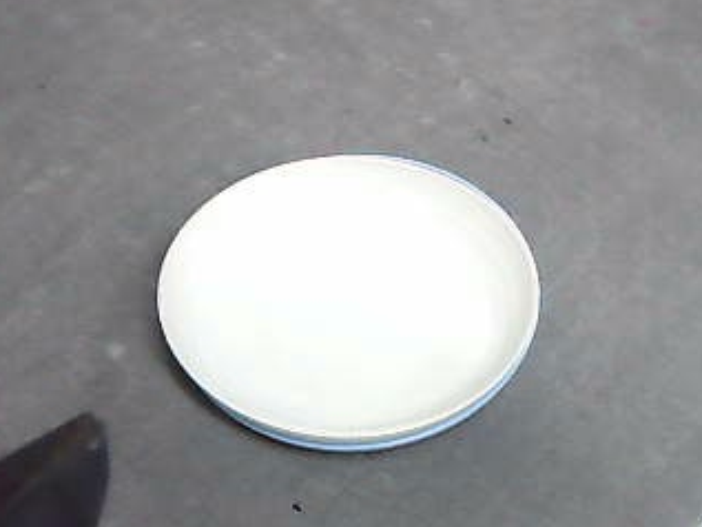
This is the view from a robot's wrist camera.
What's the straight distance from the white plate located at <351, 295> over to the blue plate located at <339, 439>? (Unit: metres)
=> 0.098 metres
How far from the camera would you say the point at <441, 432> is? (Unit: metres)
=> 0.526 metres
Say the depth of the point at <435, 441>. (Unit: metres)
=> 0.524 metres
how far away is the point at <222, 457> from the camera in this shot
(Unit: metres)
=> 0.523 metres
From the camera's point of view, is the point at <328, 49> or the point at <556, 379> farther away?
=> the point at <328, 49>
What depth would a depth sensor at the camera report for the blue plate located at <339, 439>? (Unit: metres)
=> 0.512 metres
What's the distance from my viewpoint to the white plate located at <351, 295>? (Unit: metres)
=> 0.580 metres
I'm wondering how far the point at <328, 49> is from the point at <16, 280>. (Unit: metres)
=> 0.264 metres
